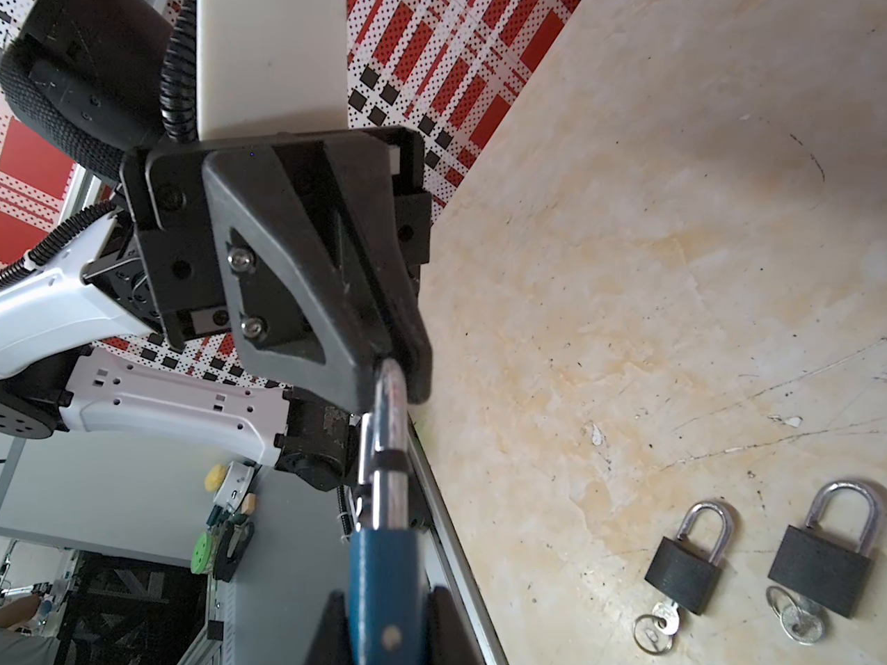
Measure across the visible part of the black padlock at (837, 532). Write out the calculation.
Actual span ≈ 6.0 cm
Opposite edges: (807, 598), (860, 482)
Span in the image = √((860 − 807)² + (598 − 482)²) = 128 px
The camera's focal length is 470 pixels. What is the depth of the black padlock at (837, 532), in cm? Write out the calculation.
Distance from the camera = focal length × actual span / span in the image = 470 × 6.0 / 128 = 22.0 cm
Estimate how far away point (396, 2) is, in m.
0.590
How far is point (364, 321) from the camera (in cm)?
11.0
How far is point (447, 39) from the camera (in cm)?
62.4
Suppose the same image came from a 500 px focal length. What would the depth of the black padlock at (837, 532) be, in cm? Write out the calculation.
Distance from the camera = focal length × actual span / span in the image = 500 × 6.0 / 128 = 23.4 cm
